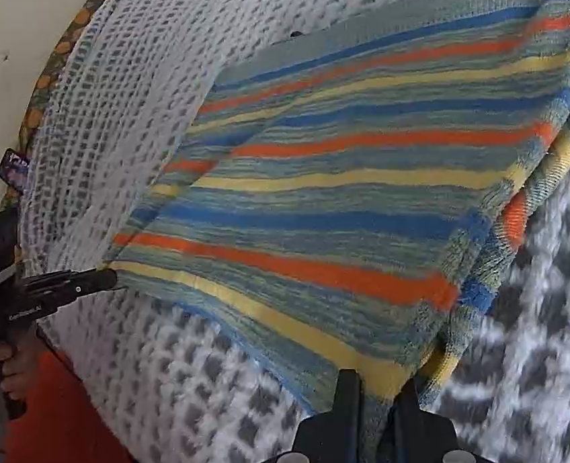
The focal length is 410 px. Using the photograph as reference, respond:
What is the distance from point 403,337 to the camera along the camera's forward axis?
0.109 m

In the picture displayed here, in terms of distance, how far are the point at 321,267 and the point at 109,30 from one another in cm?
81.2

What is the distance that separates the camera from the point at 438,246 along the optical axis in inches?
4.60

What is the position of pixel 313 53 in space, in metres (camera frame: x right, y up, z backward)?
(0.014, 0.114, -0.248)

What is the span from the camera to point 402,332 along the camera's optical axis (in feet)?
0.361

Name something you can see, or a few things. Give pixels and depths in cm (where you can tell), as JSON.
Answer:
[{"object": "cushion", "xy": [30, 36]}, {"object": "garment", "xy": [353, 191], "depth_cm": 15.9}]

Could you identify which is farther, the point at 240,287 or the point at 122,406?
the point at 122,406

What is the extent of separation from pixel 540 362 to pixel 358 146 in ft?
0.367

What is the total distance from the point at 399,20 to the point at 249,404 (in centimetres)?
21.4

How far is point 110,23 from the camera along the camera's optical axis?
73.1cm

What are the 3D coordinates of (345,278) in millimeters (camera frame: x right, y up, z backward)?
(20, -16, -139)

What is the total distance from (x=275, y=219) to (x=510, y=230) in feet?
0.346

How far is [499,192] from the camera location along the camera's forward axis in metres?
0.109

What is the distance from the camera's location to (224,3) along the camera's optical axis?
516 millimetres

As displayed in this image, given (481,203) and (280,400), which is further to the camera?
(280,400)

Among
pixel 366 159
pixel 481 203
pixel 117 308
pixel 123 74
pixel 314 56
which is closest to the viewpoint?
pixel 481 203

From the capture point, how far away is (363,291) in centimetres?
13.0

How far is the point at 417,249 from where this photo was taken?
4.81 inches
